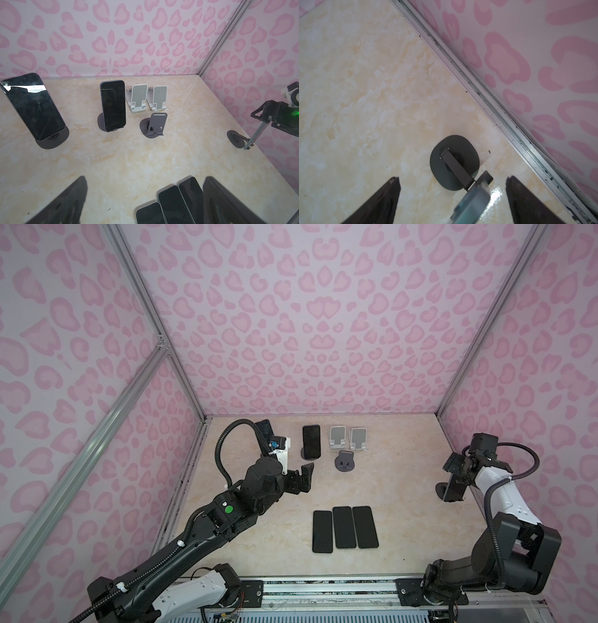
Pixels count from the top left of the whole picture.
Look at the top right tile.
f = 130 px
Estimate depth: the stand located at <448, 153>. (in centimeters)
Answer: 20.0 cm
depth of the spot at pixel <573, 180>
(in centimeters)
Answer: 24.6 cm
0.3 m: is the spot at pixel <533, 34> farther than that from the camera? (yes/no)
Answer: no
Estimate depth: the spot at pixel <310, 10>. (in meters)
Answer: 0.300 m
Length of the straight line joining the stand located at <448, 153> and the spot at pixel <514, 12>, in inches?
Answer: 7.6 in
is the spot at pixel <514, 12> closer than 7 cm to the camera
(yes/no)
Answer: no
